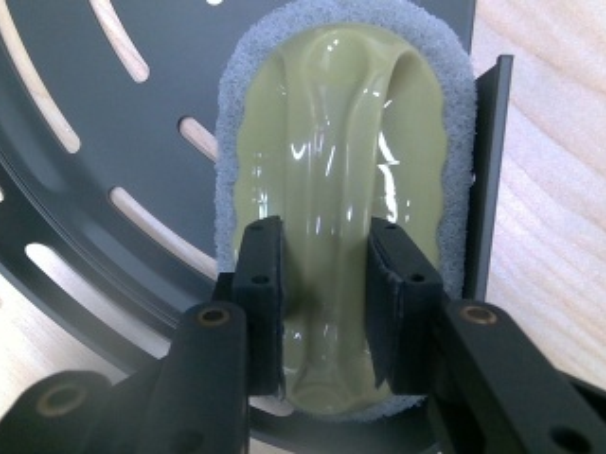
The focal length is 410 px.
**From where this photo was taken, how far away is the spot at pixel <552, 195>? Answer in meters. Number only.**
0.15

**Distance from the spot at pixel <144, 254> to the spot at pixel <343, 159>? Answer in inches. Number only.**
4

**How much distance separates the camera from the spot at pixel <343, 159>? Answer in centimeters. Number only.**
9

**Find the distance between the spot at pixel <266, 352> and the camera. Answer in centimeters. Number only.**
8

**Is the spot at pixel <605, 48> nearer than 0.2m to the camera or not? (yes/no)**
Yes.

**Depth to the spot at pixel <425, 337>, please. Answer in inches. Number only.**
3

